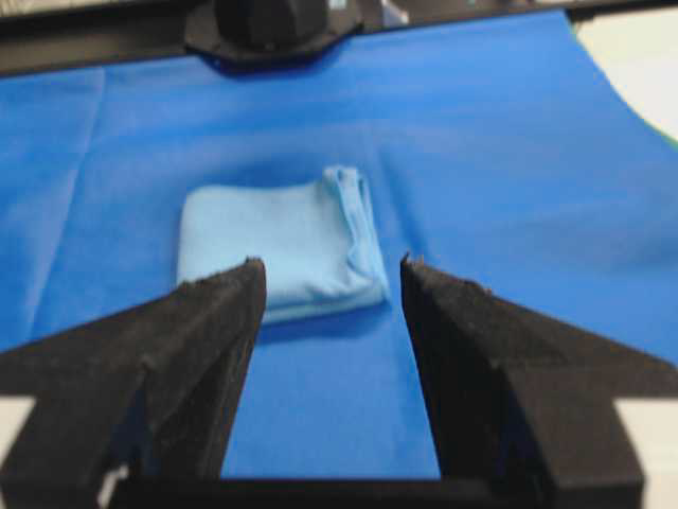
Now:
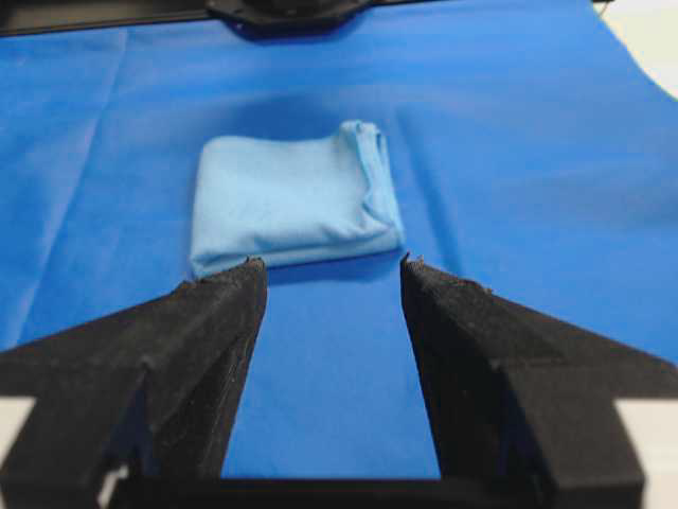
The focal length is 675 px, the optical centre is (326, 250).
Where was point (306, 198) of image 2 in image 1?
[290, 253]
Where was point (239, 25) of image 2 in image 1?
[217, 61]
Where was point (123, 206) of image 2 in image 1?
[107, 264]
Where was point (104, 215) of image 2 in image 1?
[88, 275]
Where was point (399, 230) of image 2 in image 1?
[384, 284]
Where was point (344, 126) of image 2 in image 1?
[326, 173]
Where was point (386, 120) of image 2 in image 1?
[368, 163]
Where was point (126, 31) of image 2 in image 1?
[104, 71]
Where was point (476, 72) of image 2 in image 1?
[455, 106]
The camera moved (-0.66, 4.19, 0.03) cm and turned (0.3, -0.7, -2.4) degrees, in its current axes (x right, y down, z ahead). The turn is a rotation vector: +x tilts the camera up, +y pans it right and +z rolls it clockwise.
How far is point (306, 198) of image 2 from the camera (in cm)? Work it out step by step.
Match in image 1: (290, 253)
Lens distortion: small
With the camera's turn undone = (290, 253) rotated by (-0.3, 0.7, 2.4) degrees = (298, 255)
Parallax in y = 255 − 198 = 57 px
Pixels from centre = 255 − 250 = 5 px
Depth = (focal length × move down − pixels from centre × move ahead) ÷ parallax = (675 × 4.19 − 5 × 0.03) ÷ 57 = (2828.25 − 0.15) ÷ 57 = 2828.1 ÷ 57 = 49.6 cm
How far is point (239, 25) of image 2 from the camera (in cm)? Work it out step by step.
Match in image 1: (217, 61)
Lens distortion: small
With the camera's turn undone = (217, 61) rotated by (-0.3, 0.7, 2.4) degrees = (233, 61)
Parallax in y = 61 − 25 = 36 px
Pixels from centre = 61 − 250 = -189 px
Depth = (focal length × move down − pixels from centre × move ahead) ÷ parallax = (675 × 4.19 − (-189) × 0.03) ÷ 36 = (2828.25 − (-5.67)) ÷ 36 = 2833.92 ÷ 36 = 78.7 cm
